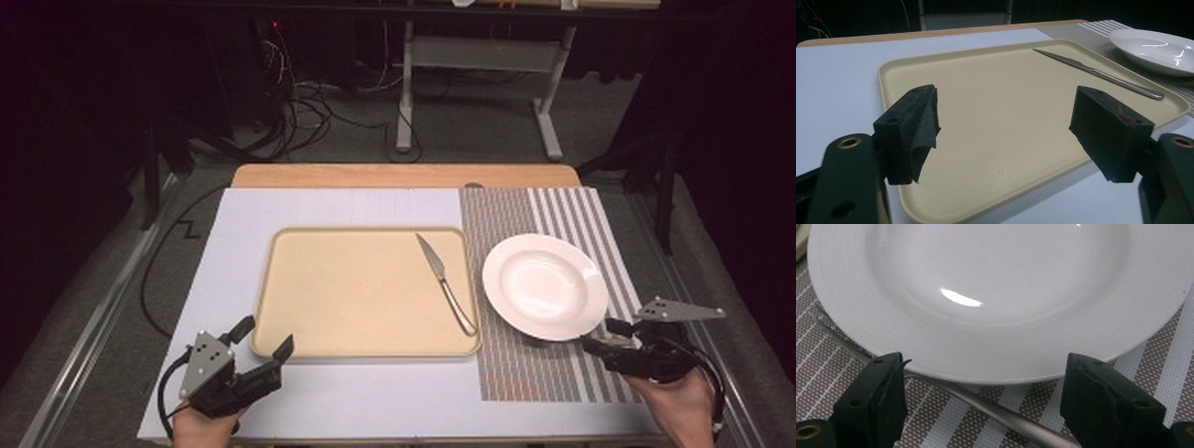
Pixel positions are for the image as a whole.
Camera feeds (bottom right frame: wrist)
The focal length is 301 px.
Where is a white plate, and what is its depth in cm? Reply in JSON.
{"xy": [999, 285], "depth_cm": 18.4}
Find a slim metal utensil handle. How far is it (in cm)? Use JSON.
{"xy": [1027, 426], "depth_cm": 14.8}
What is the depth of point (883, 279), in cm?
17.2
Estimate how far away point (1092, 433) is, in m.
0.085
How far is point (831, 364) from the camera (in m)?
0.176
